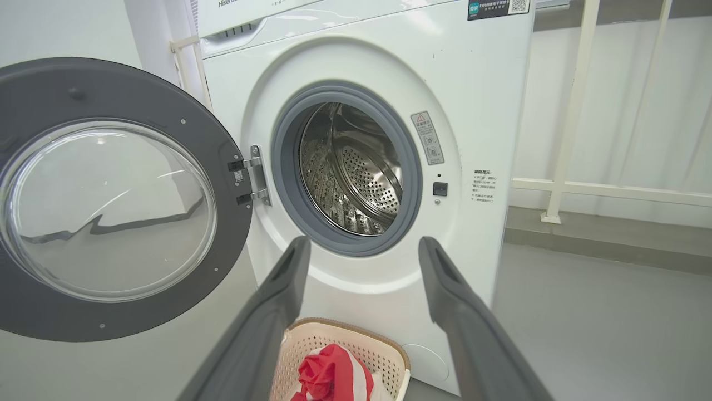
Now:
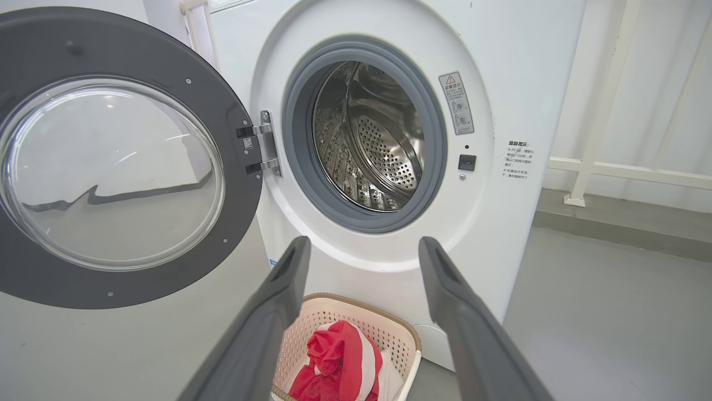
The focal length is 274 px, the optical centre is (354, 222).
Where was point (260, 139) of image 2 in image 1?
[250, 171]
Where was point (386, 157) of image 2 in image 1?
[370, 184]
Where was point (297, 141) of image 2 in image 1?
[285, 173]
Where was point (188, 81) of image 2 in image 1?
[183, 121]
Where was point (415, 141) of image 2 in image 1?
[396, 169]
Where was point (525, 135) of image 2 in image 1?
[487, 164]
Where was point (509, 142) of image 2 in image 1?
[475, 171]
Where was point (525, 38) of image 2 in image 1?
[480, 83]
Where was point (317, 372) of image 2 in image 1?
[309, 397]
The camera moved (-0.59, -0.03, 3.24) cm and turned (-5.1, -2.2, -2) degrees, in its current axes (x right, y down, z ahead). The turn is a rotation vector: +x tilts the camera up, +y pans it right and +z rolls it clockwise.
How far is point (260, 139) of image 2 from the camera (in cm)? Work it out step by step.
Same point in image 1: (250, 171)
Lens distortion: small
Corrected for the turn = (250, 171) rotated by (5.1, 2.2, 2) degrees = (262, 143)
Shift in y = 143 - 139 = 4 px, too small to triangulate
Estimated depth ~ 57.2 cm
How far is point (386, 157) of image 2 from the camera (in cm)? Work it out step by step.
Same point in image 1: (370, 184)
Lens distortion: small
Corrected for the turn = (370, 184) rotated by (5.1, 2.2, 2) degrees = (383, 159)
Shift in x = 383 - 386 = -3 px, too small to triangulate
Estimated depth ~ 87.5 cm
